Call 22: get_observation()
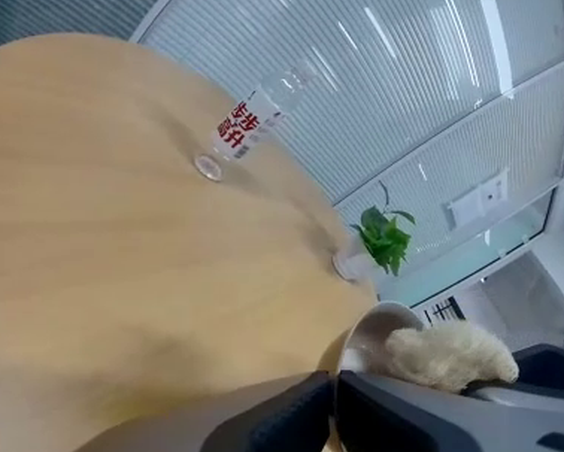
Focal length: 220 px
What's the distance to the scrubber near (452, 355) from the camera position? The scrubber near (452, 355) sits about 7.9 cm away.
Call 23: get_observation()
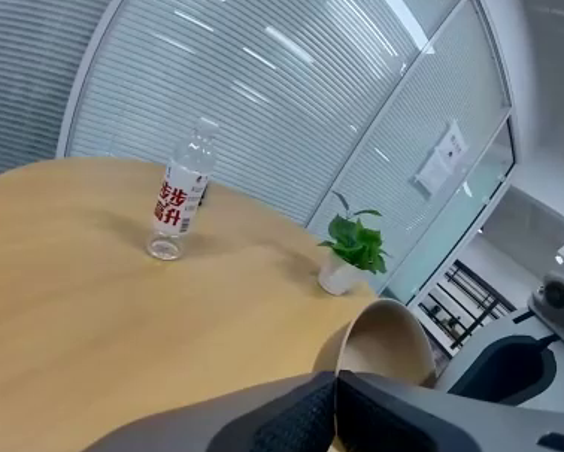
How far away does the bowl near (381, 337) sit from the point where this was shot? About 13.4 cm.
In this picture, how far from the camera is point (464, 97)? 96.4 cm or so.
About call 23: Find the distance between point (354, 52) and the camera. I'd estimate 80.1 cm.
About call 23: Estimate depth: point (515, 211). 198.6 cm from the camera.
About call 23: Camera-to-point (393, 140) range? Depth: 102.9 cm.
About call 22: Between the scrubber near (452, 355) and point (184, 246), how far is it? Roughly 26.9 cm in a straight line.
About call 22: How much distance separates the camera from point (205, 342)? About 20.2 cm.
